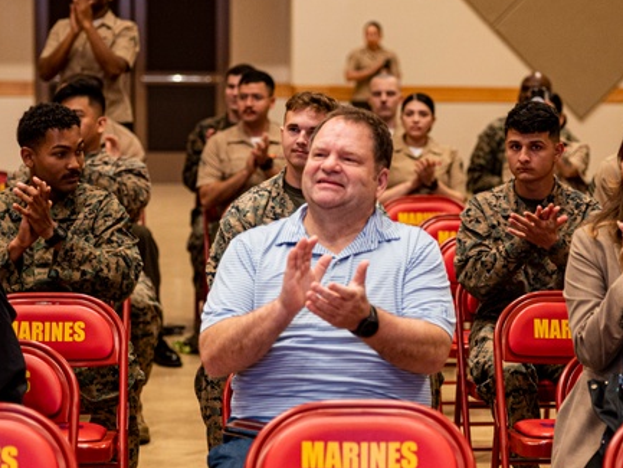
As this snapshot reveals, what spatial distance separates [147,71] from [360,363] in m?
13.6

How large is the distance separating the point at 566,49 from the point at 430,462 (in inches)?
419

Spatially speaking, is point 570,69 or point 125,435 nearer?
point 125,435

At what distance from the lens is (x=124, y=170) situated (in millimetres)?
7216

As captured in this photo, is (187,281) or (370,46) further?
(370,46)

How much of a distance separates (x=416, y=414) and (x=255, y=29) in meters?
13.7

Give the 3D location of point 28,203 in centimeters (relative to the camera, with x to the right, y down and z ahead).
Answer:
(-93, -10, 532)

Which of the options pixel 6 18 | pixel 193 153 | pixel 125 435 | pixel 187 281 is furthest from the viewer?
pixel 6 18

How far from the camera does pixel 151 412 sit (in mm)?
7388

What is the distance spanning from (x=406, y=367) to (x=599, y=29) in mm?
10259

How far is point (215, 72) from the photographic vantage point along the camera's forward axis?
17187 millimetres

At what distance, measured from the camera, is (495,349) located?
4.78 metres

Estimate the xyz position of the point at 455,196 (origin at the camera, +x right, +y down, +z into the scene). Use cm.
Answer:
(77, -20, 858)

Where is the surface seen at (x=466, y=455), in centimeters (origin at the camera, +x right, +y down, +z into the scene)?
(33, 47, 338)

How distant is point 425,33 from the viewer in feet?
44.7

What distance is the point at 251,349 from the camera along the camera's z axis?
3761 millimetres

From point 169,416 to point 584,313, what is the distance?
365 centimetres

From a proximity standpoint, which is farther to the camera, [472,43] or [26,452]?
[472,43]

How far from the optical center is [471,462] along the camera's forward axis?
340 cm

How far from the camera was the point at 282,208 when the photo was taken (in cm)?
540

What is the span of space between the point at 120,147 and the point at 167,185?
8977 mm

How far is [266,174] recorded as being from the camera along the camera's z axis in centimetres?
824

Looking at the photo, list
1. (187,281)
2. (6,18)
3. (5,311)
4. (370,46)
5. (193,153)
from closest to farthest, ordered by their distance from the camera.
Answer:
(5,311)
(193,153)
(187,281)
(370,46)
(6,18)
